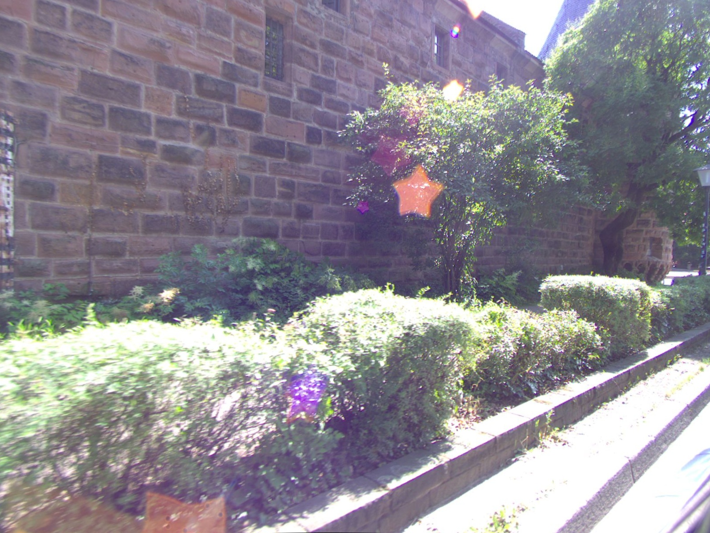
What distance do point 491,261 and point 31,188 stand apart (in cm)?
1401

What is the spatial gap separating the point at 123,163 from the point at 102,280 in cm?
193

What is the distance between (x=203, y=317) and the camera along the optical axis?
6.88 metres

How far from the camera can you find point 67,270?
6.75 meters

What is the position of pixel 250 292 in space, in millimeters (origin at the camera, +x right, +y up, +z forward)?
(-1984, -483, 8231)

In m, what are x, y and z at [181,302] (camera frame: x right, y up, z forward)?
(-2.79, -0.55, 6.92)

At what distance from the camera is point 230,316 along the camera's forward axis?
7.14 m

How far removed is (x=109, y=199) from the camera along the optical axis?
714 cm

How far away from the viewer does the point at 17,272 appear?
6309 millimetres

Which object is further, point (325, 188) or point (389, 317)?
point (325, 188)

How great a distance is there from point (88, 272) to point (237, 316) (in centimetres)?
256

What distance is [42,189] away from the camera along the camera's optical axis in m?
6.45

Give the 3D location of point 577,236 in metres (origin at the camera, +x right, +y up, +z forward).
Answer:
(10.79, 1.39, 22.11)

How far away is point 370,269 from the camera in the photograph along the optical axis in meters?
10.1

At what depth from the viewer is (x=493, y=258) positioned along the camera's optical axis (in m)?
16.5

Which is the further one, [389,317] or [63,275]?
[389,317]

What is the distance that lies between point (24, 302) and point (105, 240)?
4.93ft

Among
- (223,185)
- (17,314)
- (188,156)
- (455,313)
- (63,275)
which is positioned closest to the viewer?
(17,314)

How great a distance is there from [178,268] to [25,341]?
9.87ft

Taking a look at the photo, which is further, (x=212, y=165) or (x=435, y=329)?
(x=212, y=165)

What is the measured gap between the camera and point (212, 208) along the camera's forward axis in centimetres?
847

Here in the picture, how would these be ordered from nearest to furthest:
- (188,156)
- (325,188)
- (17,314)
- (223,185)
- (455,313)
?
1. (17,314)
2. (188,156)
3. (223,185)
4. (455,313)
5. (325,188)

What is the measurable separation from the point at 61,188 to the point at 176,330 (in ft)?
9.79
